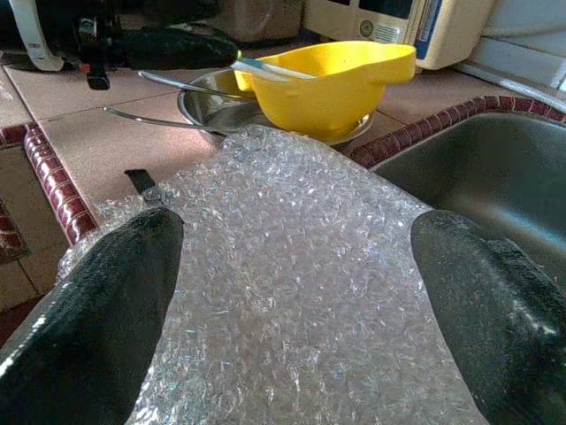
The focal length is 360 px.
[request] Are the camera and point (321, 319) separated by more than 30 cm? (yes/no)
[reply] No
[request] Estimate depth: point (32, 244). (Unit: centimetres) Number only.
[reply] 35.4
[request] Which sits further from the lens, point (48, 238) or point (389, 345)?
[reply] point (48, 238)
